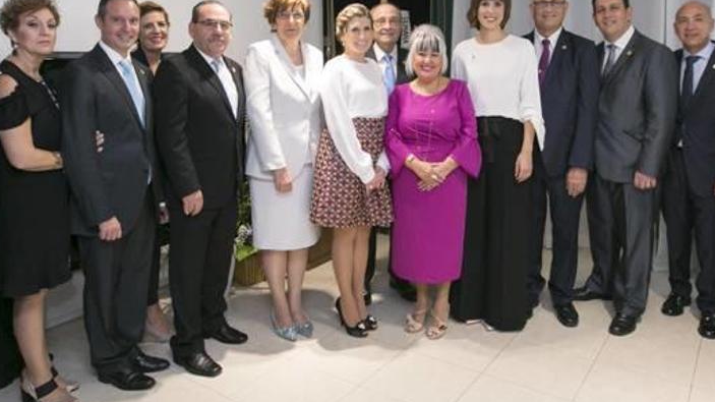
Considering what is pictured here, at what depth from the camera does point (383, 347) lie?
294 centimetres

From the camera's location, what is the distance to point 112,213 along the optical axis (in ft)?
7.68

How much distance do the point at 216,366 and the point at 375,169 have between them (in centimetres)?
115

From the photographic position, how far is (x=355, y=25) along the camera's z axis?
2.73 meters

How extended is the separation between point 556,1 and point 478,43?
0.54m

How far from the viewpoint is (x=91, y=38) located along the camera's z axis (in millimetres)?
3265

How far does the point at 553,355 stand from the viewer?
285 cm

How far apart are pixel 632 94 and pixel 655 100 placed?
11 centimetres

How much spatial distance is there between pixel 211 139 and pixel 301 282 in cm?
93

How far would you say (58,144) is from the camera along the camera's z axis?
2.26m

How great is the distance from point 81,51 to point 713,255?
3.49 metres

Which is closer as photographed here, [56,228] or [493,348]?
[56,228]

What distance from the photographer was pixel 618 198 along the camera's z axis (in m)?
3.13

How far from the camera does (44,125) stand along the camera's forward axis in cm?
221

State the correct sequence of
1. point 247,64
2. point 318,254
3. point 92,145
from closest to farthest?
1. point 92,145
2. point 247,64
3. point 318,254

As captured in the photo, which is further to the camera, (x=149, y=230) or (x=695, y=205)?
(x=695, y=205)

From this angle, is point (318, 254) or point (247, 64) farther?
point (318, 254)

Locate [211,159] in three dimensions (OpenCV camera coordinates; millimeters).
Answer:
(-639, -182, 2623)

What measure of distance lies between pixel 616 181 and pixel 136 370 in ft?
8.05

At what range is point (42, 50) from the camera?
2.19m

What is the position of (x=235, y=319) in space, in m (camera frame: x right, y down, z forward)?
(-0.67, 0.65, 3.33)

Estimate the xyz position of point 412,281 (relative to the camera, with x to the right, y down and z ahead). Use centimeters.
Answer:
(27, 40, 300)

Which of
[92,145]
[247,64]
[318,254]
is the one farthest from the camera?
[318,254]
